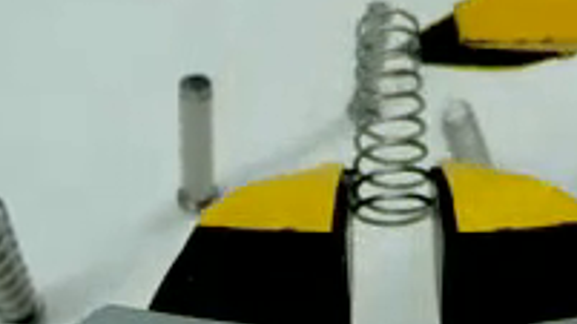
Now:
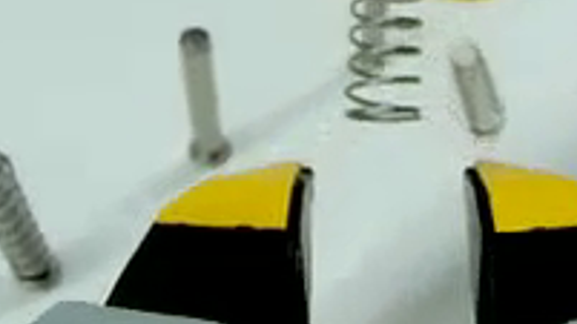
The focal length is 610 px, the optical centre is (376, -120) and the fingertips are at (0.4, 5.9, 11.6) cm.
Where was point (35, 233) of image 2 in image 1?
[23, 278]
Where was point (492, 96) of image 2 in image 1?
[481, 148]
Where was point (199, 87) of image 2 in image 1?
[196, 134]
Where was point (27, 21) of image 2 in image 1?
[11, 46]
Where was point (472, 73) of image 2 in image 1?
[461, 127]
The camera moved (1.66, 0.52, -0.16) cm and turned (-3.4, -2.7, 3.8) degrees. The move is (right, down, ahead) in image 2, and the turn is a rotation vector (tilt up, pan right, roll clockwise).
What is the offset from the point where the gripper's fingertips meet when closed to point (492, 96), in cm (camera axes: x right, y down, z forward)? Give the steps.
In image 1: (481, 148)
Lens distortion: too large to triangulate
Estimated depth ≈ 25.0 cm
Right of the camera ≈ 5.0 cm
Down from the camera ≈ 9.4 cm
Offset = (right, down, depth) − fingertips = (5.0, 9.4, 25.0) − (0.4, 5.9, 11.6) = (4.6, 3.5, 13.4) cm
Between the fingers? no
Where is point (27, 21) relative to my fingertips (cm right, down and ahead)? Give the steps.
In image 1: (11, 46)
Lens distortion: too large to triangulate
Estimated depth ≈ 28.4 cm
Right of the camera ≈ -18.8 cm
Down from the camera ≈ 7.6 cm
Offset = (right, down, depth) − fingertips = (-18.8, 7.6, 28.4) − (0.4, 5.9, 11.6) = (-19.2, 1.7, 16.8) cm
Between the fingers? no
